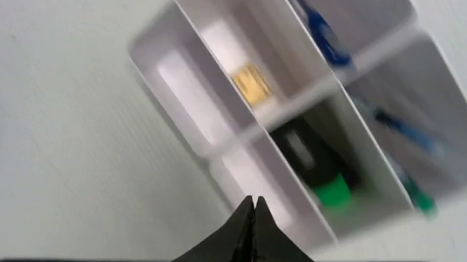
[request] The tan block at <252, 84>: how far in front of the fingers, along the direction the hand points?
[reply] 15.8 cm ahead.
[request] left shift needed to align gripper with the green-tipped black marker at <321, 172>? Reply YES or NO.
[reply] NO.
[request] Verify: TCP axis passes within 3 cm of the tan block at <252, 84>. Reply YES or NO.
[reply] NO.
